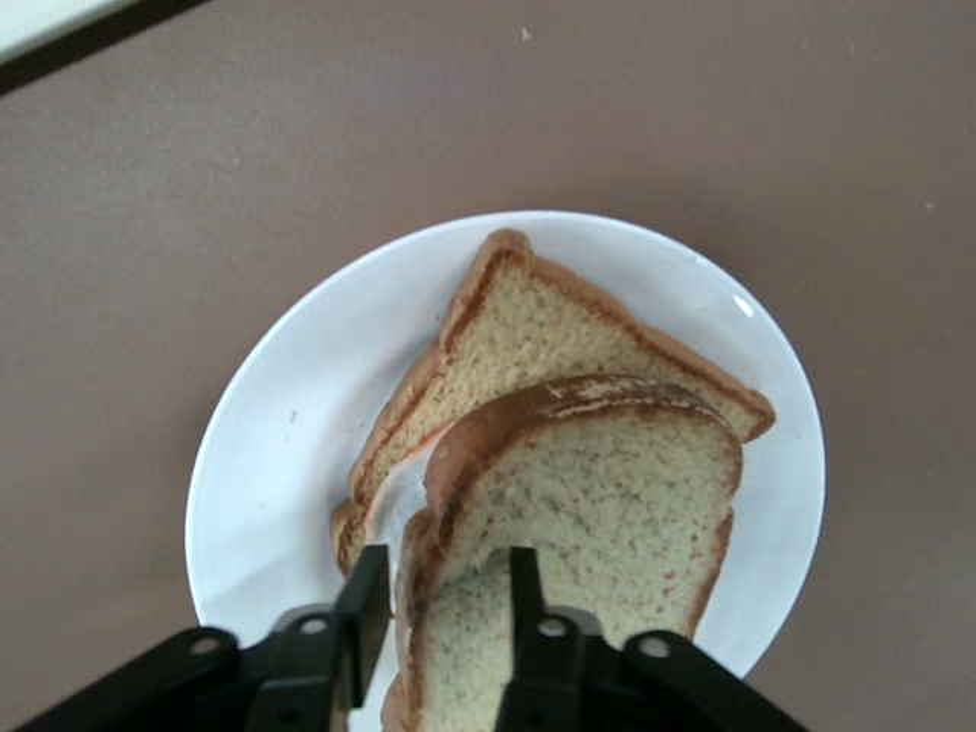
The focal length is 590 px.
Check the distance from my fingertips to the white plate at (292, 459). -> The fingertips are 72mm from the white plate at (292, 459).
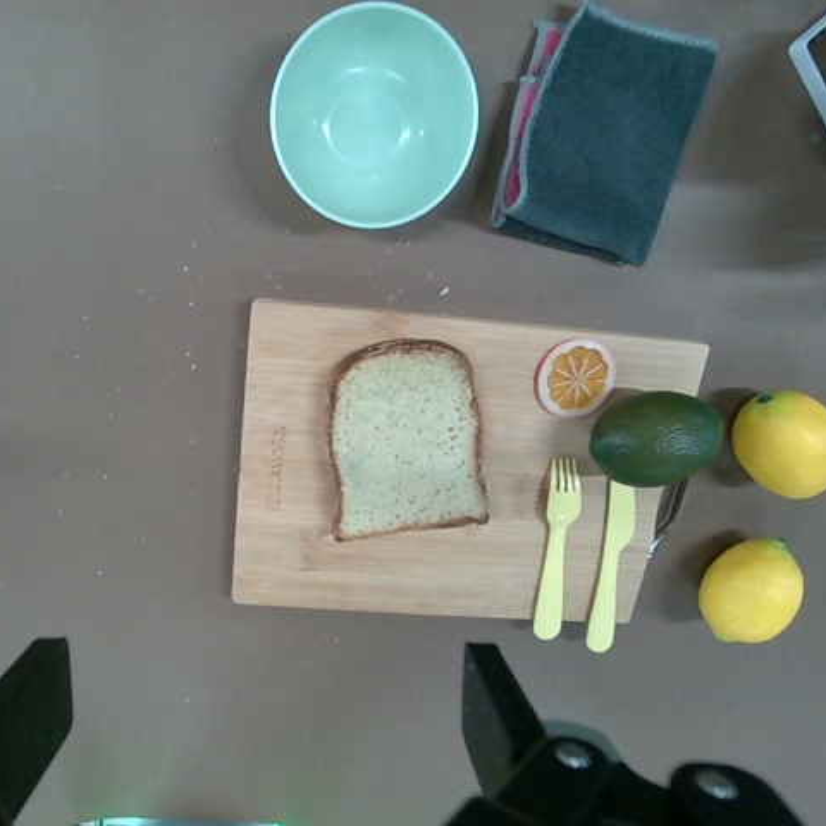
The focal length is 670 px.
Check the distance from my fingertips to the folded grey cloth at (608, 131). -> The fingertips are 402mm from the folded grey cloth at (608, 131).
